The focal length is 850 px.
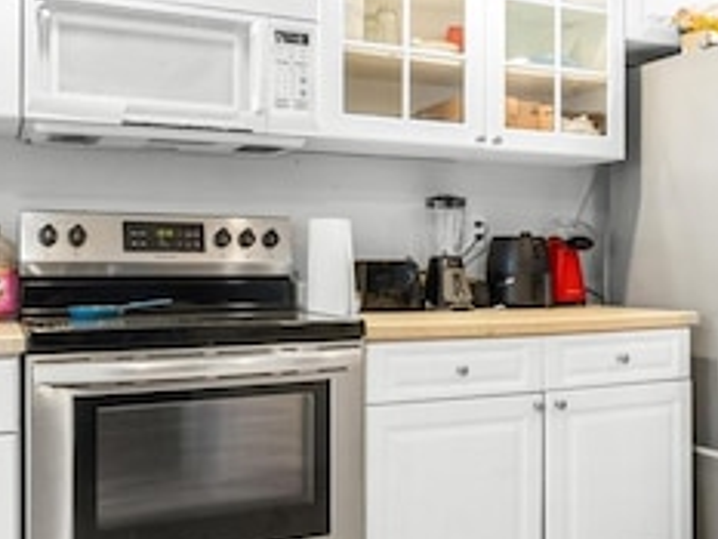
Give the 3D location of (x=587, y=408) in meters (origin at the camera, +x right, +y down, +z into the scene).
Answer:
(0.70, 0.42, 2.57)

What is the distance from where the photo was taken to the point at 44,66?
7.50ft

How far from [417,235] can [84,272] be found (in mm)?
1192

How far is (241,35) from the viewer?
8.19 feet

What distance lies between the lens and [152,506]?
2.04 m

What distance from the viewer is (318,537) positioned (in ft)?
7.22

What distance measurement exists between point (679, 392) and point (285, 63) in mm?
1626

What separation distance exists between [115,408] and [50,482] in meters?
0.21

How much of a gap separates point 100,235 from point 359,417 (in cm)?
90

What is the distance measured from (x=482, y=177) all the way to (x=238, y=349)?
1.47 metres

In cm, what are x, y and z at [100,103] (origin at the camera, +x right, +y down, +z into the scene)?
(-69, -45, 233)

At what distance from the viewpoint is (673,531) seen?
2.73 meters

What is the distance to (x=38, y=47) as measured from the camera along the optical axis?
2275 mm

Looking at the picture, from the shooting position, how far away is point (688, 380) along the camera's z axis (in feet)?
9.01

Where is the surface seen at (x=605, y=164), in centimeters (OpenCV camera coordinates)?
(97, -41, 328)

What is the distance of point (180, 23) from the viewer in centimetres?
242

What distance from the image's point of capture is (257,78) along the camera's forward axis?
2.48 metres

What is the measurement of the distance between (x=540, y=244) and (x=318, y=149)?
0.87 metres
